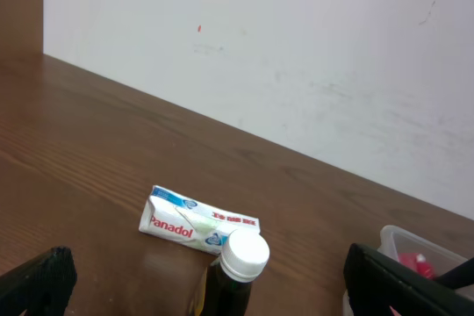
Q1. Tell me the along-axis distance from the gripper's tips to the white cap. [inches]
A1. 2.6 in

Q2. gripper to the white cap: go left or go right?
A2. Right

